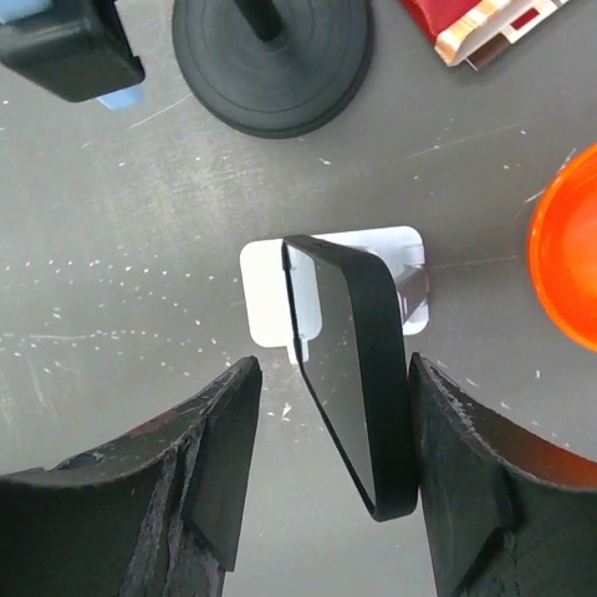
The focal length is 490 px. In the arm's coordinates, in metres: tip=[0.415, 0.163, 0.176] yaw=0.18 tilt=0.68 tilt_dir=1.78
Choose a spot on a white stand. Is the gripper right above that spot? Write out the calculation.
White stand: at (398, 245)
Where the gripper would land: (334, 368)
Gap right in the image ~ 0.033 m
Gap up in the image ~ 0.025 m
Image right, in the arm's axes = (cos(yaw), sin(yaw)) = (cos(0.18), sin(0.18)) = (0.984, 0.179)
Image up, in the arm's axes = (-sin(yaw), cos(yaw)) = (-0.179, 0.984)
Move = gap right * image right + gap up * image up = 0.033 * (0.984, 0.179) + 0.025 * (-0.179, 0.984) = (0.028, 0.031) m
Target = tip + move = (0.415, 0.163) + (0.028, 0.031) = (0.443, 0.194) m
Length of the move = sqrt(0.028**2 + 0.031**2) = 0.042 m
Lined up (within 0.02 m)? 0.042 >= 0.02, so no
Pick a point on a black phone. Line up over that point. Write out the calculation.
Black phone: at (340, 286)
Where the gripper would land: (334, 368)
Gap right in the image ~ 0.002 m
Gap up in the image ~ 0.026 m
Image right, in the arm's axes = (cos(yaw), sin(yaw)) = (cos(0.18), sin(0.18)) = (0.984, 0.179)
Image up, in the arm's axes = (-sin(yaw), cos(yaw)) = (-0.179, 0.984)
Move = gap right * image right + gap up * image up = 0.002 * (0.984, 0.179) + 0.026 * (-0.179, 0.984) = (-0.003, 0.026) m
Target = tip + move = (0.415, 0.163) + (-0.003, 0.026) = (0.412, 0.189) m
Length of the move = sqrt((-0.003)**2 + 0.026**2) = 0.026 m
Already lined up (within 0.02 m)? 0.026 >= 0.02, so no
